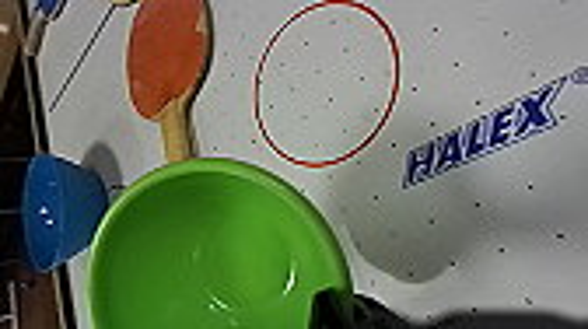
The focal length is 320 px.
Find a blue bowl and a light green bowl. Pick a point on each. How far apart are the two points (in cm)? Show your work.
Blue bowl: at (54, 211), depth: about 48.1 cm
Light green bowl: at (211, 253), depth: about 15.4 cm
Difference in the image plane: about 32.6 cm
Depth difference = 48.1 - 15.4 = 32.7 cm
Total distance = sqrt(difference in the image plane^2 + depth difference^2) = sqrt(32.6^2 + 32.7^2) = 46.2 cm
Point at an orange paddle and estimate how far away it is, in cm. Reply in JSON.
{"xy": [166, 61], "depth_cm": 35.3}
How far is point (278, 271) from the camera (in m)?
0.147
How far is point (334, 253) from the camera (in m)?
0.117
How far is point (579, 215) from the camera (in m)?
0.145
